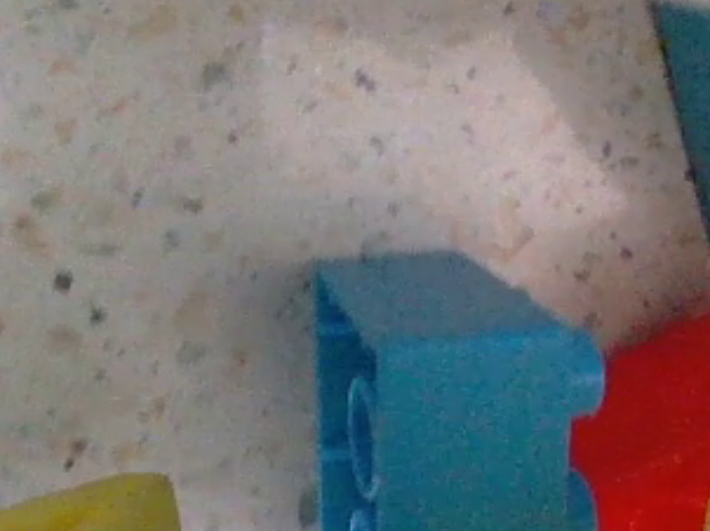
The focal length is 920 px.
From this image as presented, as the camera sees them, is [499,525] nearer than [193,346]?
Yes

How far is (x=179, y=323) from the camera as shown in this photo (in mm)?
109

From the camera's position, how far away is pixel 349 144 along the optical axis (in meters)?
0.109

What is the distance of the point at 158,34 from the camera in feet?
0.330

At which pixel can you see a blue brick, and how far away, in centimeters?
(452,496), 8.8 centimeters

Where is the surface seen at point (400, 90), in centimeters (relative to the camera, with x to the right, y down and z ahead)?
(0.6, -2.1, 10.8)

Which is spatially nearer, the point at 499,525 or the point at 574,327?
the point at 499,525

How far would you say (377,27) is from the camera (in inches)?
4.16

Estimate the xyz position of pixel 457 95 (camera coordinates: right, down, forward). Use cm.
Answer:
(1.3, -2.1, 11.0)

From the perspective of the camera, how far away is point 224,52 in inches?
4.05

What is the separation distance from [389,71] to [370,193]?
0.015m

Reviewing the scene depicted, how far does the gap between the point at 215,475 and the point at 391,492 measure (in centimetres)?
3.5

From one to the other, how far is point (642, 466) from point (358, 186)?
1.84 inches

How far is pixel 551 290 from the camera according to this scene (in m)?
0.119

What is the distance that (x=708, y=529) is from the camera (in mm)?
92

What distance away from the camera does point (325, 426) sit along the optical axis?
0.373 ft
